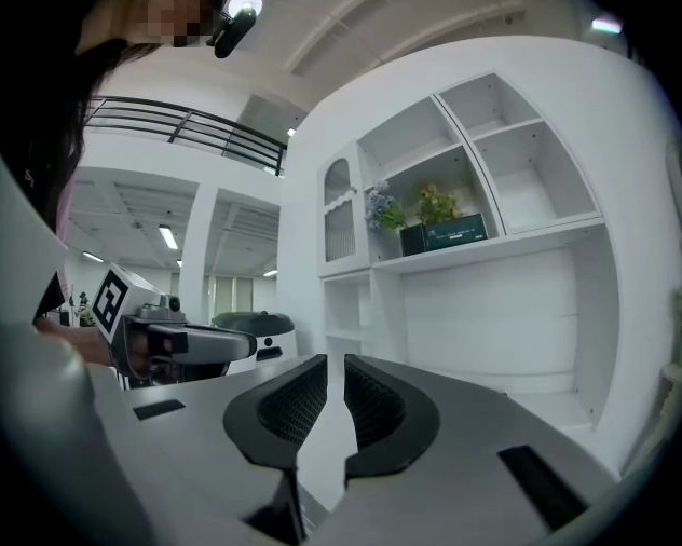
Looking at this photo, what's the depth of the potted plant near (390, 214), in m? No need to be exact. Number only.
Answer: 0.5
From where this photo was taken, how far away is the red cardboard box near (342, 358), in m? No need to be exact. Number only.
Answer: Red cardboard box not visible.
